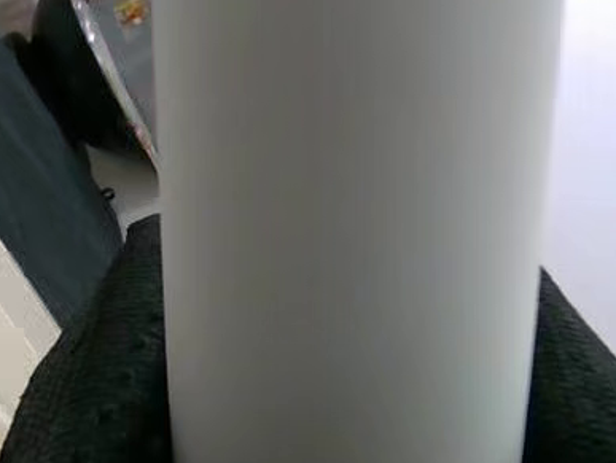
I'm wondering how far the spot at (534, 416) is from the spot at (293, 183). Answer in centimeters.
3.2
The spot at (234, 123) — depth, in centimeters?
6.0
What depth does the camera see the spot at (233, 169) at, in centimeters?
5.9
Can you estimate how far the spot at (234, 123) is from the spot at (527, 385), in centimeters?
3.8
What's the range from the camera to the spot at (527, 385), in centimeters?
6.5
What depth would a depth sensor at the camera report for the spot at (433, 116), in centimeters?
5.9
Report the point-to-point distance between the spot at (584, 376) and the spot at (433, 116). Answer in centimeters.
3.0
